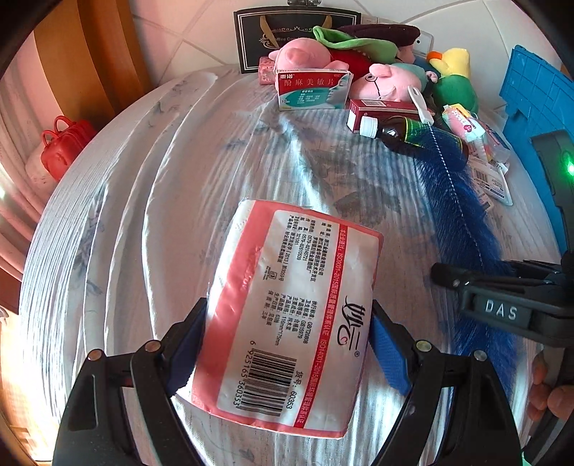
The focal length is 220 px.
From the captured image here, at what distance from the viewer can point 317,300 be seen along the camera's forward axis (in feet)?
0.309

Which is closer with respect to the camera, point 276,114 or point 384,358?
point 384,358

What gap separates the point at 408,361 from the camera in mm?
64

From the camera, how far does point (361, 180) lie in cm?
21.1

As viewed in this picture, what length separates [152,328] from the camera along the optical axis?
0.139m

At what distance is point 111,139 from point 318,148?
1.346ft

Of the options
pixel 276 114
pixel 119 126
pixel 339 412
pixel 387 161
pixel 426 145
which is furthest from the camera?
pixel 119 126

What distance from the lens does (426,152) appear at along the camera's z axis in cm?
19.3

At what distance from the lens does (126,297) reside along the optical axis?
0.150 meters

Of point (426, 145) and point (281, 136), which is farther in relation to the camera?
point (281, 136)

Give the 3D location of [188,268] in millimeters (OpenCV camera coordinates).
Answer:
(-80, 21, 168)

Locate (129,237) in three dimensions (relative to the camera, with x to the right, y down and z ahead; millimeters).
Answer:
(-152, -5, 175)

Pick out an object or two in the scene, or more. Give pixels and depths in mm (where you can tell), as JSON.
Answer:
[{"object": "brush", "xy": [456, 200]}, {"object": "red handbag", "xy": [68, 143]}, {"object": "pale tablecloth", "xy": [161, 214], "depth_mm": 186}, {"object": "blue crate", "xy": [538, 100]}, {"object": "black gift bag", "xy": [287, 36]}]

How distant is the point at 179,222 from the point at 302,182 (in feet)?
0.410

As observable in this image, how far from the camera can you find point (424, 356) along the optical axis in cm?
6.4

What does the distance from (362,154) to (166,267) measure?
0.237m

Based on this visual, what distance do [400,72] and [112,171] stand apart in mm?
425

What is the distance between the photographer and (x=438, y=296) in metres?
0.148
